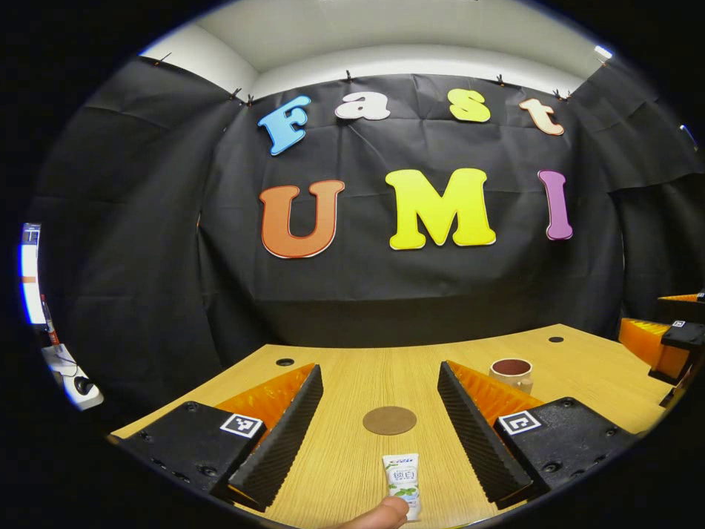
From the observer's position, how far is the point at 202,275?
0.71 metres

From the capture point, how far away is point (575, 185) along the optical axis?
56.9 cm

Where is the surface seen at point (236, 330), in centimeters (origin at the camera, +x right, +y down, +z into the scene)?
(-40.9, 25.2, 72.3)

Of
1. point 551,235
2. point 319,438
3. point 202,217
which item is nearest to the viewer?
point 319,438

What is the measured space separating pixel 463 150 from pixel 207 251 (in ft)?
3.22

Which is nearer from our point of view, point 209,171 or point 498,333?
point 498,333

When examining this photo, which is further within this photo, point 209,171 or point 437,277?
point 209,171

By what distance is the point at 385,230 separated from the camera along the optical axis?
0.69 meters

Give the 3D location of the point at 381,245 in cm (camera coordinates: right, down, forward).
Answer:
(8.4, -6.5, 69.2)

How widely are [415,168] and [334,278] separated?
1.548ft

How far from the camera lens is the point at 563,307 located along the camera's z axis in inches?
22.90

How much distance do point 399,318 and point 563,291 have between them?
0.61 meters

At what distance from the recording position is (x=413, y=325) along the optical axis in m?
0.67

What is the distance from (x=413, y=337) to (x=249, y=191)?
2.553 ft

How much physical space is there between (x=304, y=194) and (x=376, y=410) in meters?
0.70

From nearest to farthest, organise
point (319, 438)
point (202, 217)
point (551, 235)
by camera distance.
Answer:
point (319, 438) < point (551, 235) < point (202, 217)

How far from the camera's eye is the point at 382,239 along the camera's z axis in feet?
2.27

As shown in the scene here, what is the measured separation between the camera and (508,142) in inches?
25.64

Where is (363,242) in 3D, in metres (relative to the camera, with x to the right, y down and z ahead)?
(0.032, -0.072, 0.698)

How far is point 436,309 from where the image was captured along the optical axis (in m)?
0.67

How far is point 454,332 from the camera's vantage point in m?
0.66

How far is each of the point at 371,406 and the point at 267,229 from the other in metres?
0.64
